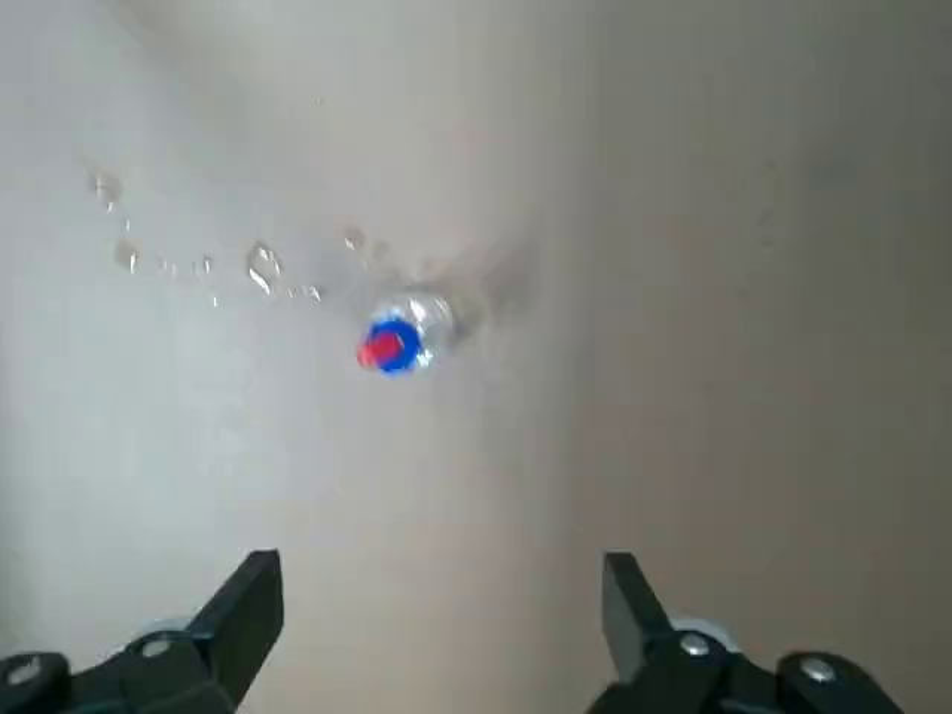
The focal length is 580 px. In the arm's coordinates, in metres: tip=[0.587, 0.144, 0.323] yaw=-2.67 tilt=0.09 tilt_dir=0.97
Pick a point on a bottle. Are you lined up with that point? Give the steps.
Bottle: pixel (414, 326)
Spot straight below the gripper: (500, 364)
Gap right in the picture: about -0.052 m
Gap up in the picture: about 0.040 m
Picture right, in the arm's axes = (cos(yaw), sin(yaw)) = (cos(-2.67), sin(-2.67)) = (-0.891, -0.454)
Picture up, in the arm's axes = (-sin(yaw), cos(yaw)) = (0.454, -0.891)
Move = gap right * picture right + gap up * picture up = -0.052 * (-0.891, -0.454) + 0.040 * (0.454, -0.891) = (0.064, -0.012) m
Goal = tip + move = (0.587, 0.144) + (0.064, -0.012) = (0.651, 0.132) m
Length of the move = sqrt(0.064^2 + (-0.012)^2) = 0.065 m
Lined up (within 0.02 m)? 0.065 >= 0.02, so no
